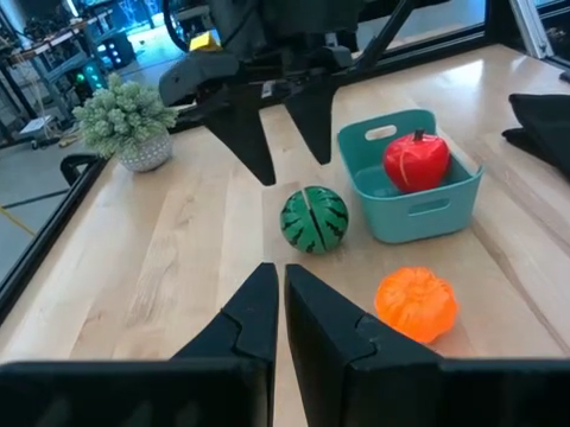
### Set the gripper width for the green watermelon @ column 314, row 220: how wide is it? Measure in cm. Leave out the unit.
5.9

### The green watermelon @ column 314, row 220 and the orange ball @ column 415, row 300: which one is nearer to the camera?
orange ball

